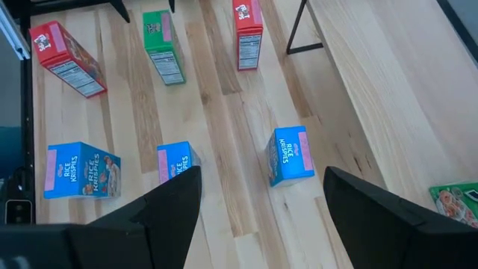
the green cereal box at (455,196) distance along gripper axis ... 124 millimeters
Vertical gripper aim correction toward the green cereal box at (455,196) (wrist cam) ... Down
the green cereal box at (455,196) L/R of the jaws ... Right
the red box at (248,19) approach depth from fingertips ... 337 millimeters
